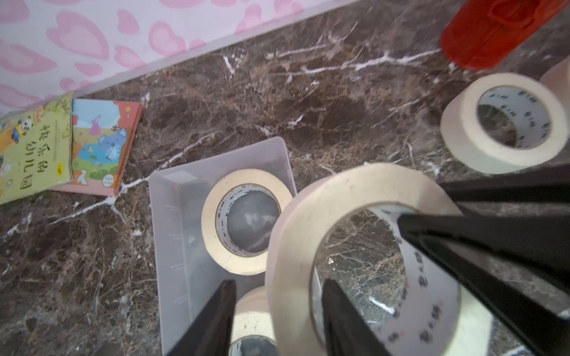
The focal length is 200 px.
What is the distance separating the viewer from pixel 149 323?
256 mm

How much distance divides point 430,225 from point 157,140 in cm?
35.5

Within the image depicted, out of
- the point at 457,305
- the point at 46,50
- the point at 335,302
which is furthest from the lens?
the point at 46,50

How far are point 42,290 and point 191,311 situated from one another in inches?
8.76

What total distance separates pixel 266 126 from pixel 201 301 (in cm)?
24.0

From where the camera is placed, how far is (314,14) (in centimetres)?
34.7

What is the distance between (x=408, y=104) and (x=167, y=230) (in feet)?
1.200

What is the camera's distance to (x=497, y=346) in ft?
0.707

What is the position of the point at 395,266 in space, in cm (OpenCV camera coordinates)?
(14.2, 10.2, 24.3)

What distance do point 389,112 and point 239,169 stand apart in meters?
0.232

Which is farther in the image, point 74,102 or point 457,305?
point 74,102

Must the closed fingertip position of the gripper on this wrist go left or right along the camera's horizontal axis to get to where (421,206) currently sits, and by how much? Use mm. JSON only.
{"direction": "right", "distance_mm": 71}

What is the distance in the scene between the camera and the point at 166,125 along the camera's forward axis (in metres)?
0.323

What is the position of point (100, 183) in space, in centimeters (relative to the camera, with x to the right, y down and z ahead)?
(-26.7, 0.9, 29.8)

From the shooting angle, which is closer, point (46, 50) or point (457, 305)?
point (457, 305)

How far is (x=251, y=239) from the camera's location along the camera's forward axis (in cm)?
26.6

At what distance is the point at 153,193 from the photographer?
0.780ft

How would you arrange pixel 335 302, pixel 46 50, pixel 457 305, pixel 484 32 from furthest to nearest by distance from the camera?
1. pixel 46 50
2. pixel 484 32
3. pixel 457 305
4. pixel 335 302

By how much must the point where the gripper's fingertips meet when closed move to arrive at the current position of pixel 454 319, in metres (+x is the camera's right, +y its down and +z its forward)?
(0.086, 0.015, 0.002)

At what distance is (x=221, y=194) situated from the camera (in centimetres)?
24.3

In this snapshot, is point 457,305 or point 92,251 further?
point 92,251

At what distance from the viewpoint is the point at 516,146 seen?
0.263 metres

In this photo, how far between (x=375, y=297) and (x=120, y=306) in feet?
1.072

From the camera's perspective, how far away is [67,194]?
1.023ft

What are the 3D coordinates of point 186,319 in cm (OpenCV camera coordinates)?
(-11.1, 16.1, 24.2)

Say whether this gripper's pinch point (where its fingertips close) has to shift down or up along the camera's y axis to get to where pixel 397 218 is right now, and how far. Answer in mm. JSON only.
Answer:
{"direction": "up", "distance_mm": 29}

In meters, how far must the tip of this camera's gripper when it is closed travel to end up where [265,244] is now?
0.172
